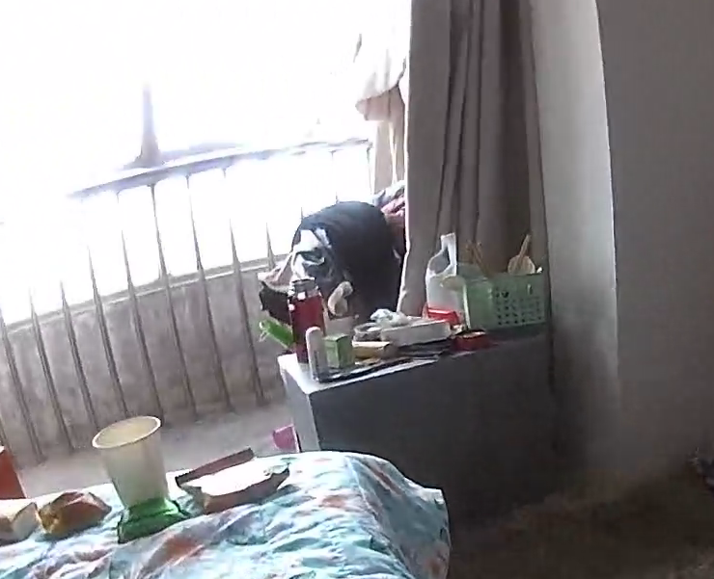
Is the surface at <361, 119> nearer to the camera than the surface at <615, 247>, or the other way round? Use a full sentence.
Between the surface at <615, 247> and the surface at <361, 119>, the one more in the foreground is the surface at <615, 247>.
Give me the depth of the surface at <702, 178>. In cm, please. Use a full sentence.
The camera is separated from the surface at <702, 178> by 127 centimetres.
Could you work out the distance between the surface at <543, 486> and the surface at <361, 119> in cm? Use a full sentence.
The estimated distance from the surface at <361, 119> to the surface at <543, 486> is 177 centimetres.
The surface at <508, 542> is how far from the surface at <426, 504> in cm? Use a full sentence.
The direct distance between the surface at <426, 504> and the surface at <508, 542> works out to 59 centimetres.
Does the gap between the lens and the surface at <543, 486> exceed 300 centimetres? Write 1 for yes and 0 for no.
0
